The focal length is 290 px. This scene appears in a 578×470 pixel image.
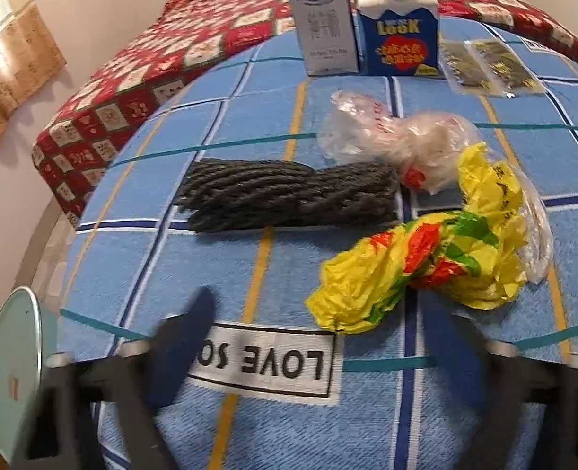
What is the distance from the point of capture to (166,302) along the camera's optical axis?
6.15 inches

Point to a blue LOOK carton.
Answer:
(400, 34)

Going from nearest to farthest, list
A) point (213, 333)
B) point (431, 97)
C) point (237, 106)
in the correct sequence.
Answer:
point (213, 333) → point (431, 97) → point (237, 106)

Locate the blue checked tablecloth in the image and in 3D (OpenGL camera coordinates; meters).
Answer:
(270,446), at (-0.011, -0.092, -0.103)

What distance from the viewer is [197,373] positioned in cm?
12.9

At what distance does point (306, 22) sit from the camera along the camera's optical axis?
21.7 cm

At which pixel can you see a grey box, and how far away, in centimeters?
[322, 15], 20.9 centimeters

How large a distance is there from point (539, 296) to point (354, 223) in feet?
0.352

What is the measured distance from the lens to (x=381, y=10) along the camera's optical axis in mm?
182

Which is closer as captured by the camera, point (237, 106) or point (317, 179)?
point (317, 179)

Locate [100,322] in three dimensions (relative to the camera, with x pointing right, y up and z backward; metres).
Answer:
(-0.124, -0.058, -0.155)

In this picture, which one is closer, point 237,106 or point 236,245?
point 236,245

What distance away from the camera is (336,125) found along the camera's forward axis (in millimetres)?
166

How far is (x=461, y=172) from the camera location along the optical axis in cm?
11.0

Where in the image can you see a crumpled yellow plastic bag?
(421, 266)

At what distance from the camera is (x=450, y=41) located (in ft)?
0.781

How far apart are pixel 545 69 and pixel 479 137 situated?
0.694ft

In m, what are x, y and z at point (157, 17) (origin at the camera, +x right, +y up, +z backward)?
(-1.245, 1.887, -1.875)

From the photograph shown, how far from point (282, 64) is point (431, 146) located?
23.3cm

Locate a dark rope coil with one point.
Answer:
(289, 195)

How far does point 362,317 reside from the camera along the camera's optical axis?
10.9 centimetres

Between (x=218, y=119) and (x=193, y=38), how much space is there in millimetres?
495

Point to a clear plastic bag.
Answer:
[393, 138]
